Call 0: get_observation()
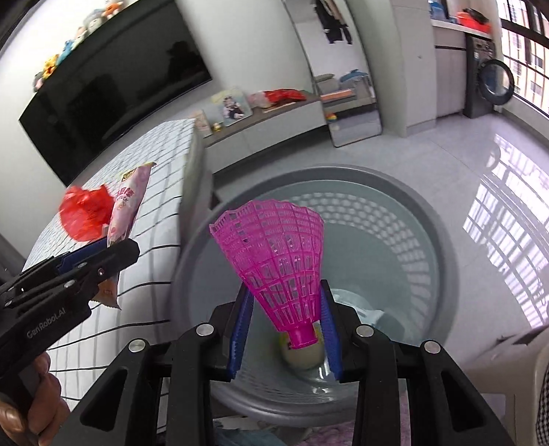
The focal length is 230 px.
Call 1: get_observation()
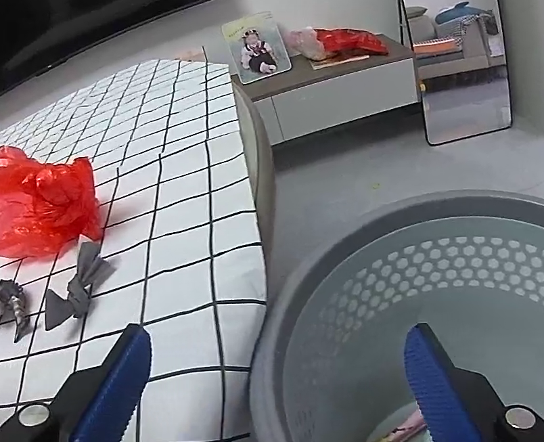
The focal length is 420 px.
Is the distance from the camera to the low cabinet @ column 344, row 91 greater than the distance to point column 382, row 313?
yes
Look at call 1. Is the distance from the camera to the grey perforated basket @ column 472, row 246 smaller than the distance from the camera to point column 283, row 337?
no
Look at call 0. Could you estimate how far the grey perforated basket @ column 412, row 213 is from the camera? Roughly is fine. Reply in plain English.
The camera is 191mm from the grey perforated basket @ column 412, row 213.
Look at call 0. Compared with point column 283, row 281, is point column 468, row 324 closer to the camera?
no
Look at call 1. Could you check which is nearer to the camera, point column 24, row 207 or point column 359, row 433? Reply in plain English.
Pretty sure it's point column 24, row 207.
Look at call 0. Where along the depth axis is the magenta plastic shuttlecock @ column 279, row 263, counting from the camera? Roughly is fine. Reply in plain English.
Around 100mm.
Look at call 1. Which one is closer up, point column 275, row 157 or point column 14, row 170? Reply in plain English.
Point column 14, row 170 is nearer.
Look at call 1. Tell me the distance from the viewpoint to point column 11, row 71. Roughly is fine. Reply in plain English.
Somewhere near 1275mm.
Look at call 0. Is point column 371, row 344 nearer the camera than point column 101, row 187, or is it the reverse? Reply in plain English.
It looks like point column 371, row 344 is nearer.
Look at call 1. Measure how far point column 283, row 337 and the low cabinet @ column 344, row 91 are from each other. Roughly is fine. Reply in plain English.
About 1284mm, straight-line.
